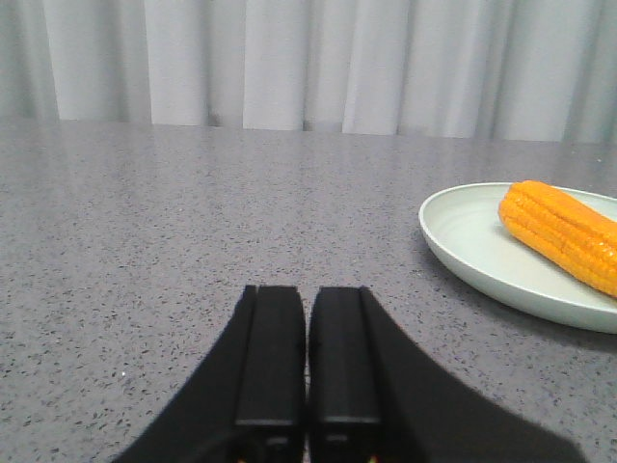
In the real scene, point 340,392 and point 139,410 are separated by 15.5 centimeters, point to point.
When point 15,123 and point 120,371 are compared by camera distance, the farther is point 15,123.
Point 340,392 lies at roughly 8.1 centimeters from the camera.
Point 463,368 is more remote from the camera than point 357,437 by 15.8 centimeters.
